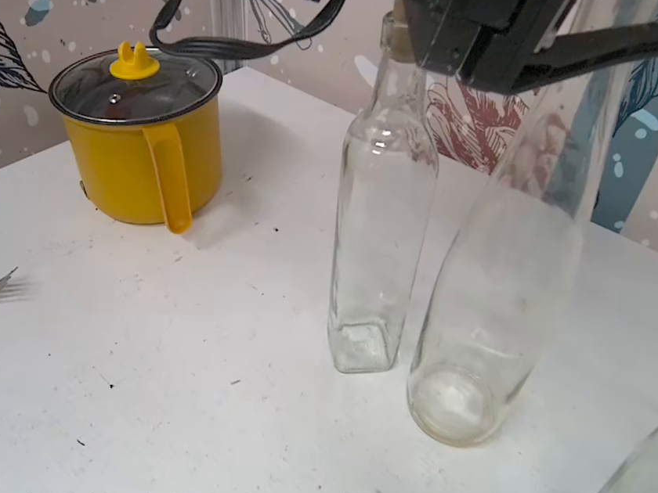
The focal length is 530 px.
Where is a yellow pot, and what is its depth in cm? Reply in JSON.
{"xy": [140, 109], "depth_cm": 49.4}
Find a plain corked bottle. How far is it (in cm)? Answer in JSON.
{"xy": [391, 161], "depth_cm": 32.1}
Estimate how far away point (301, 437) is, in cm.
40.2
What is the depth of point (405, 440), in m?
0.401
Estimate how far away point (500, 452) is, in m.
0.396
